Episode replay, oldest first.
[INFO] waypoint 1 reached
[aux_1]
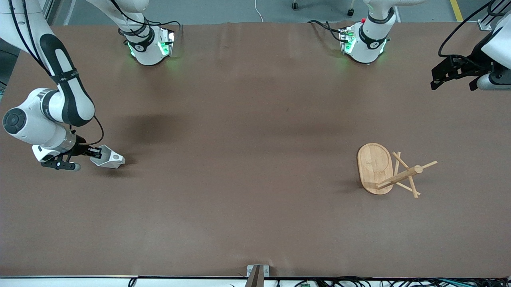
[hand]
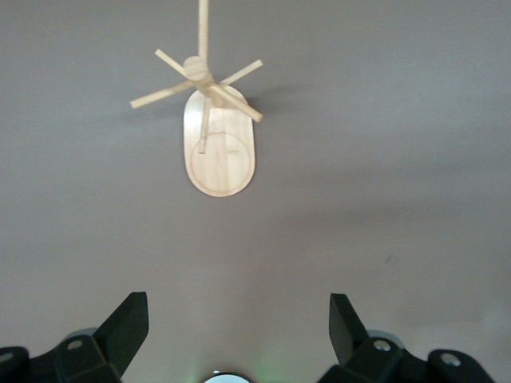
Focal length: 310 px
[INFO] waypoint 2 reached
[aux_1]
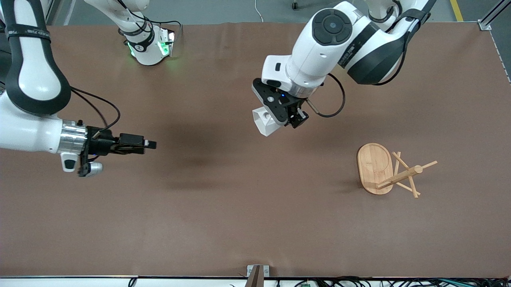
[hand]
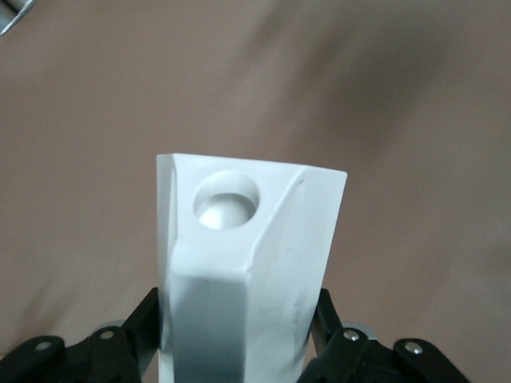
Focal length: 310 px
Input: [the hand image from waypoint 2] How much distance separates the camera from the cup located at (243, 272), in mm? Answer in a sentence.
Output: The cup located at (243, 272) sits 107 millimeters from the camera.
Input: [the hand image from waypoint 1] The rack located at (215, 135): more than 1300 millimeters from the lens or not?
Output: no
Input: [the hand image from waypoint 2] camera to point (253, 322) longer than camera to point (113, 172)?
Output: no
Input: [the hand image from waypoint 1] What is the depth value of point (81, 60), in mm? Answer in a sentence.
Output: From the lens, point (81, 60) is about 578 millimeters away.
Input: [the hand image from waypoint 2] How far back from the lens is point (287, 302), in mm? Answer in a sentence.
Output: Point (287, 302) is at a depth of 142 millimeters.
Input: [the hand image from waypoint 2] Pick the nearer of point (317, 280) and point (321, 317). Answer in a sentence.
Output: In the comparison between point (317, 280) and point (321, 317), the closer to the camera is point (321, 317).
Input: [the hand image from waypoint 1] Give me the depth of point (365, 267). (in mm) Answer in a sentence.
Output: Looking through the camera, point (365, 267) is about 683 millimeters away.
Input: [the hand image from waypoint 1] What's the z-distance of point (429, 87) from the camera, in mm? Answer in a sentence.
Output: The camera sees point (429, 87) at a depth of 622 millimeters.
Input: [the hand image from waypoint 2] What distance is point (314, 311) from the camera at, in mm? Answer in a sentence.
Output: The image puts point (314, 311) at a depth of 142 millimeters.
